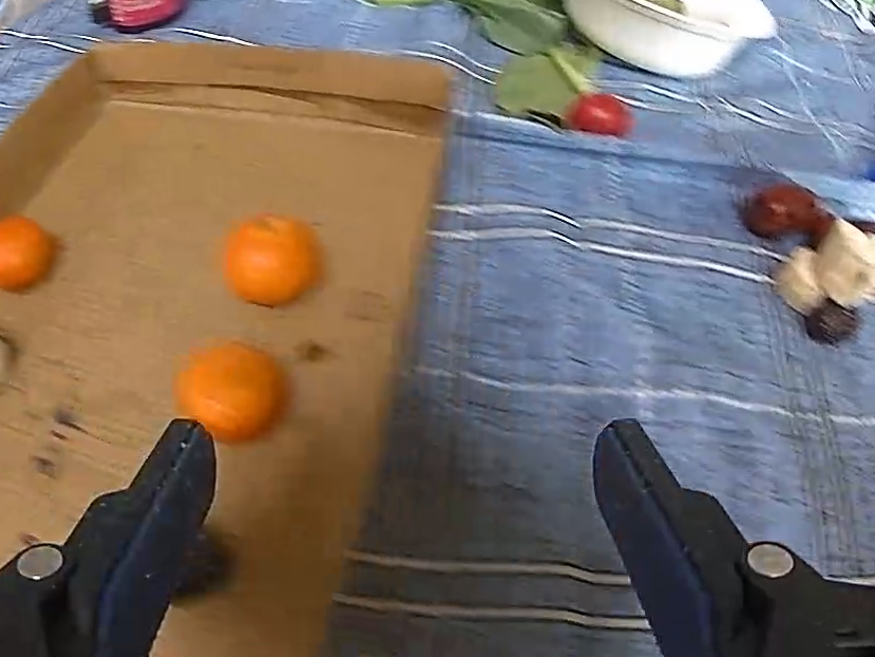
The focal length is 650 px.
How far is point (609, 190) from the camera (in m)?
0.30
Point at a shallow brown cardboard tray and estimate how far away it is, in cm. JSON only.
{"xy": [153, 147], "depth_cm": 31.2}
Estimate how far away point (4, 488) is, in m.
0.19
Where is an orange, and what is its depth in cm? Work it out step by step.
Location: (229, 390)
Opposite edges: (188, 359), (275, 420)
Size in the image = sqrt((275 - 188)^2 + (420 - 359)^2) = 106 px
Actual size ≈ 3.4 cm
Distance = focal length * actual size / size in the image = 650 * 3.4 / 106 = 20.8 cm
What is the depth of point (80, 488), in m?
0.19
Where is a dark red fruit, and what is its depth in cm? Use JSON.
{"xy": [598, 113], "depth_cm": 30.6}
